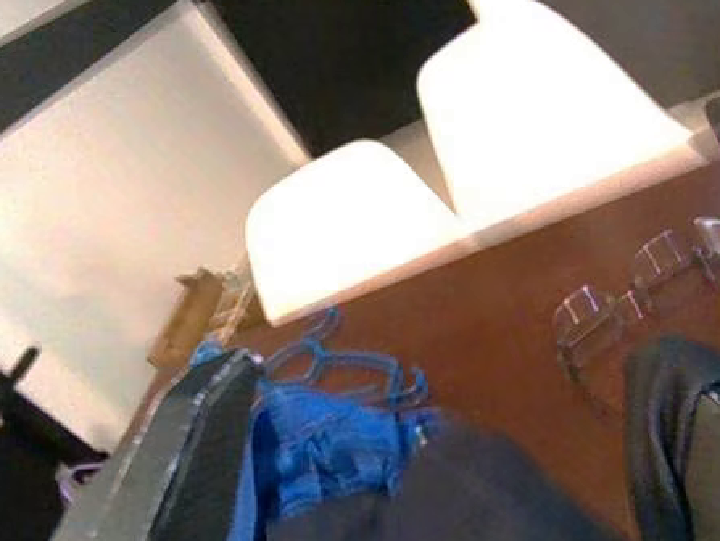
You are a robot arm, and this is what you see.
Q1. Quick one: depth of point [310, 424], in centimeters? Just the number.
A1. 44.0

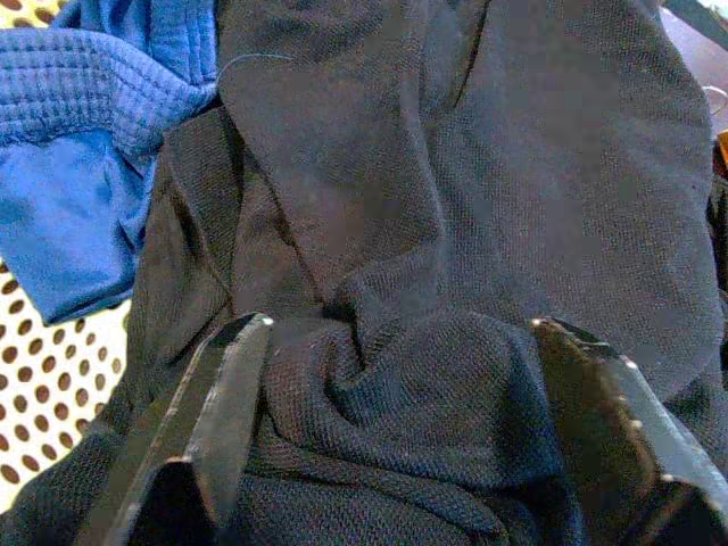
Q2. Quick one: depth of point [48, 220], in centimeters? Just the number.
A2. 15.4

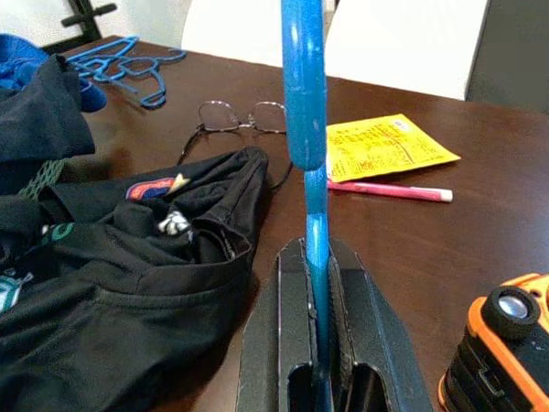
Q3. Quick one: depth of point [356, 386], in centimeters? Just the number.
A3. 6.7

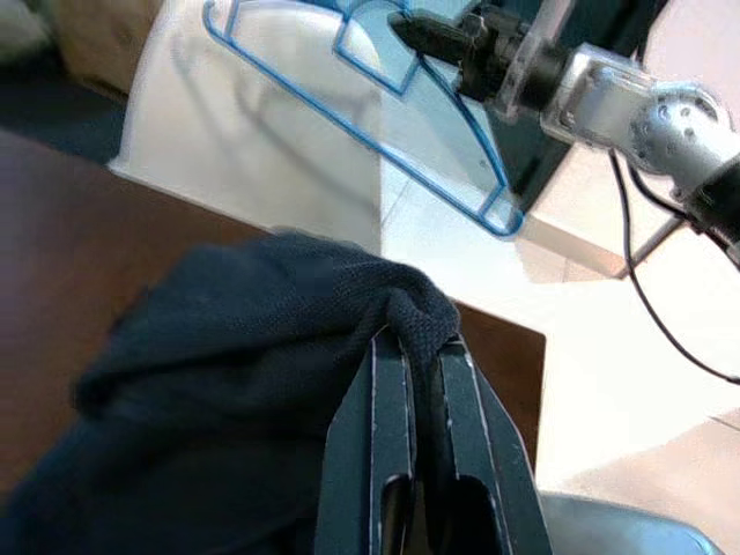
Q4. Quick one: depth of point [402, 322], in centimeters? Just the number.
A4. 8.9

